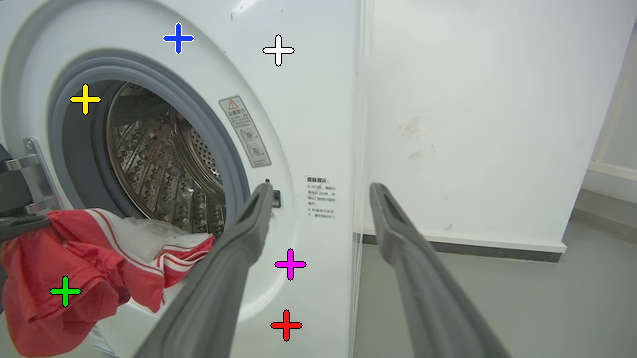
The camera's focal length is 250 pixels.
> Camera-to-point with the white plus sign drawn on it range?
It's roughly 21.8 centimetres from the lens.
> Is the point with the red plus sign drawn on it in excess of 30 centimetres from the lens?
Yep
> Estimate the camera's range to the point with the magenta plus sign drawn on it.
The depth is 30.8 centimetres.
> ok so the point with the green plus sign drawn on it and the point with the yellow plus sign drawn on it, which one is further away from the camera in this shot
The point with the yellow plus sign drawn on it is the farther one.
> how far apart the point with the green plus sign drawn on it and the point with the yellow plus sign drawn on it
Roughly 27.7 centimetres in a straight line.
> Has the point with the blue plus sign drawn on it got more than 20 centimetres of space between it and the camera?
Yep
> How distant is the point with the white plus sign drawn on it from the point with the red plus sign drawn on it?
The distance is about 35.7 centimetres.
